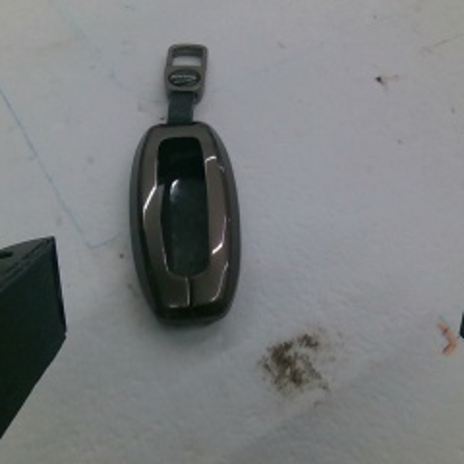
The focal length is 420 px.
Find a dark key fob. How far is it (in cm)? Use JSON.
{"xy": [184, 217], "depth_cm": 15.9}
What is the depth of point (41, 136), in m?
0.197
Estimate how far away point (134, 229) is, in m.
0.156
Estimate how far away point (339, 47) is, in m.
0.237
